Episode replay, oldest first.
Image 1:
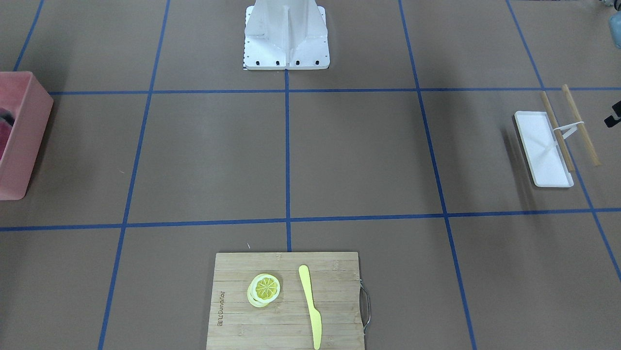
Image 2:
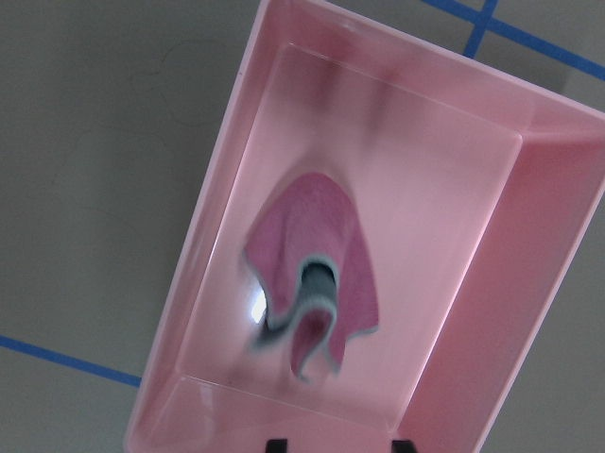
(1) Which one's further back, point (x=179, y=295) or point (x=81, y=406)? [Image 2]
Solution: point (x=81, y=406)
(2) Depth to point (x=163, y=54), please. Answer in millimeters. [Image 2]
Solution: ~345 mm
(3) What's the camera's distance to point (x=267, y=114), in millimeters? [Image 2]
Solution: ~355 mm
